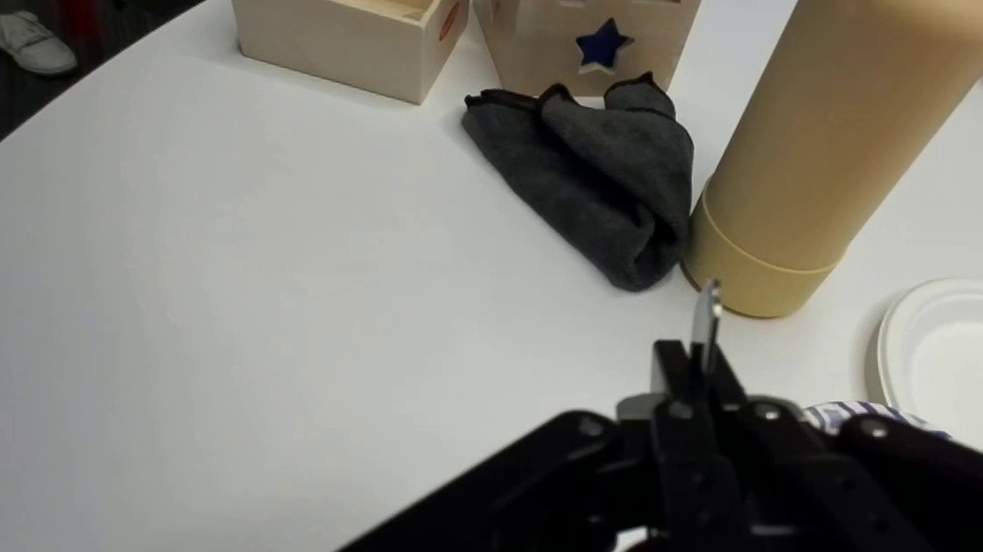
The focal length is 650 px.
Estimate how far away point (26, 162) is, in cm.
36.1
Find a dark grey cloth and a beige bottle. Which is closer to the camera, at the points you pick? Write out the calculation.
Dark grey cloth: pixel (593, 164), depth ≈ 41.8 cm
Beige bottle: pixel (883, 54), depth ≈ 27.4 cm
Compare the depths: 27.4 < 41.8
Closer: beige bottle
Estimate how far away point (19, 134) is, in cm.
37.2
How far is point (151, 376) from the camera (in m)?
0.300
